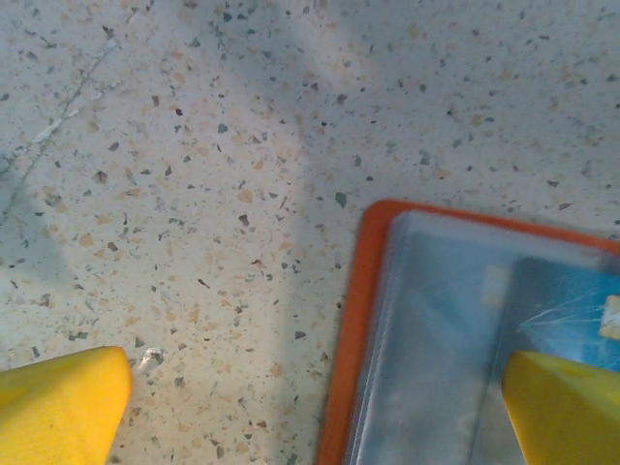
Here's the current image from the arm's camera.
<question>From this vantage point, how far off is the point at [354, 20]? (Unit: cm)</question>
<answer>Around 10.9 cm.</answer>
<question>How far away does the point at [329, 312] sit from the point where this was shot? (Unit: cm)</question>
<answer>Looks like 10.7 cm.</answer>
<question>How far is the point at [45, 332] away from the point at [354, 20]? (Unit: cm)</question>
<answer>Just about 12.3 cm.</answer>
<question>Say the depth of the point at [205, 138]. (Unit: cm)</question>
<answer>Maybe 10.6 cm.</answer>
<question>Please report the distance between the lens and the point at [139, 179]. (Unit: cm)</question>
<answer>Approximately 10.5 cm.</answer>
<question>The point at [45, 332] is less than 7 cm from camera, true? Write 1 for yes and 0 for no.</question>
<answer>0</answer>
